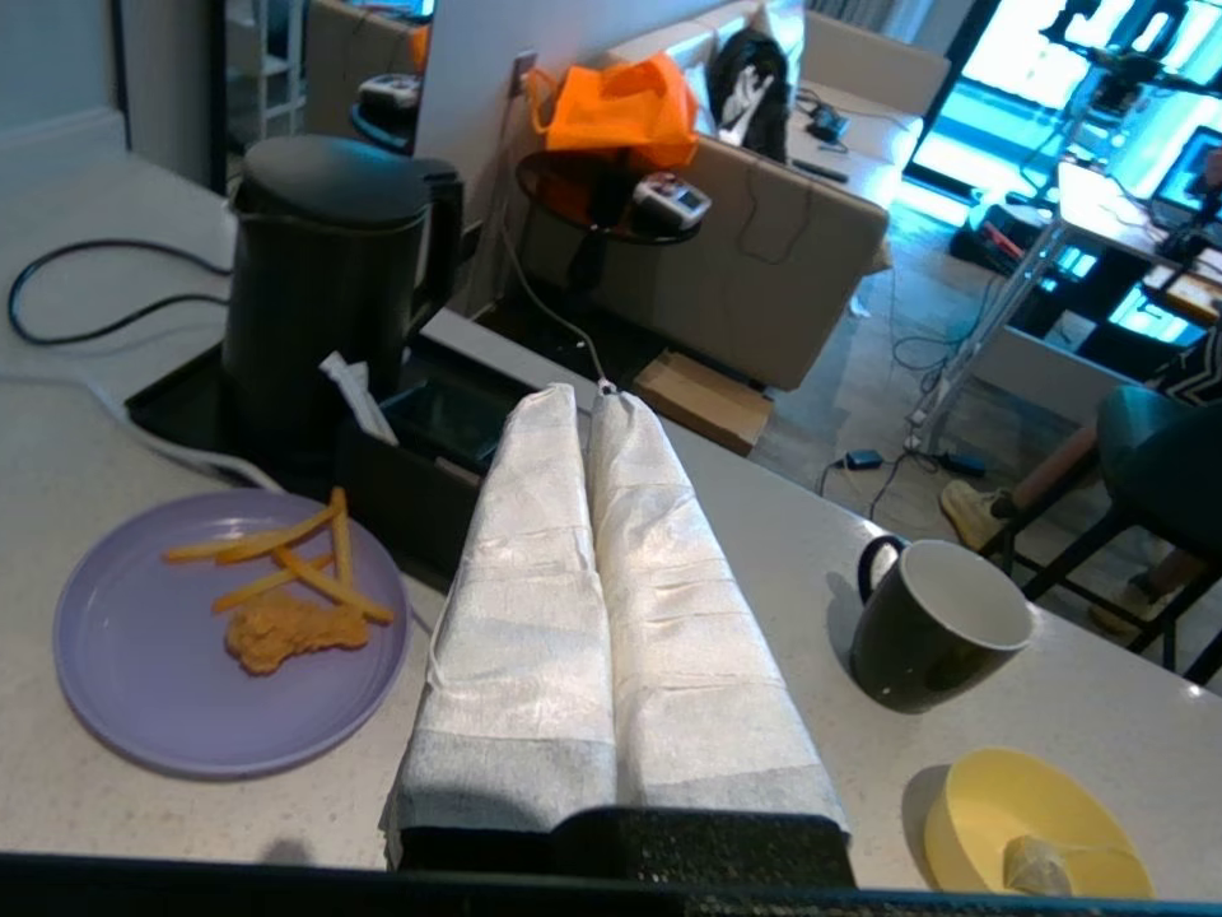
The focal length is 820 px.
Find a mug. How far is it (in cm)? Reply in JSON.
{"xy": [934, 625], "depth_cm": 49.9}
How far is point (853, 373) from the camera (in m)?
2.670
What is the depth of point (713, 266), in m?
2.072
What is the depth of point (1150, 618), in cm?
196.5
